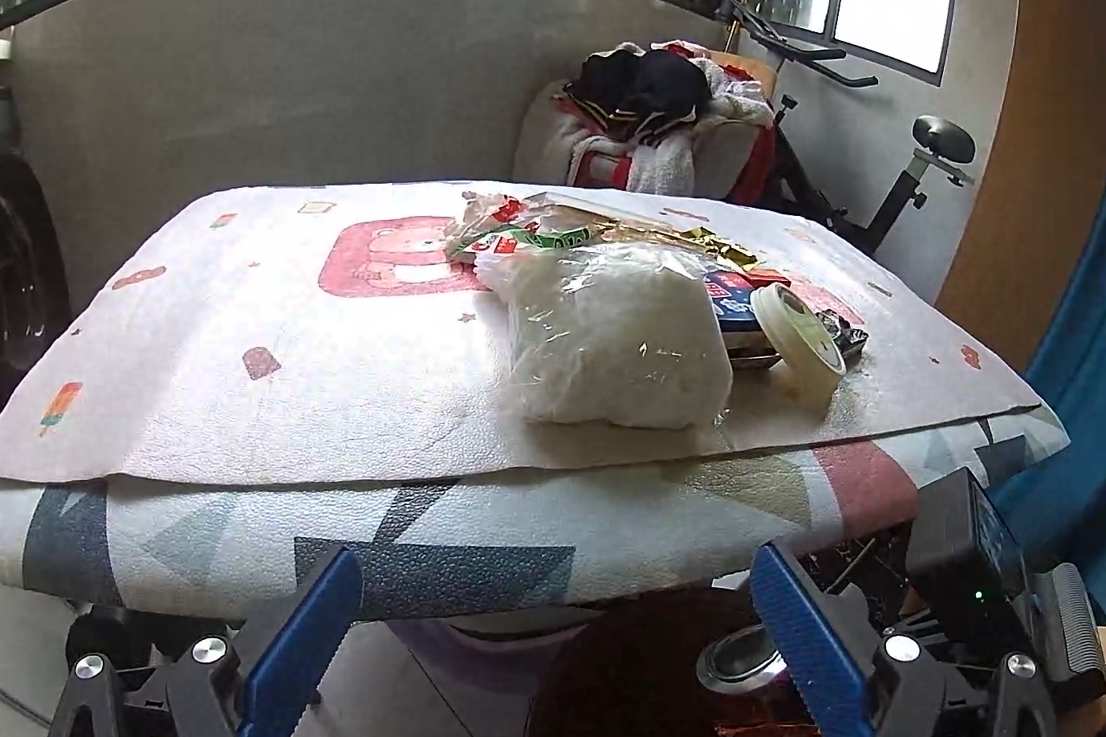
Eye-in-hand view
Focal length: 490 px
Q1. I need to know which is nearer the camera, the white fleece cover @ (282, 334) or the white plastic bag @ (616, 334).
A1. white plastic bag

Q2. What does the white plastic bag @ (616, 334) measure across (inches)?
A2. 4.2

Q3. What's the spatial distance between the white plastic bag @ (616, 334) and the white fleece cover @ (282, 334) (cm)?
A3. 22.0

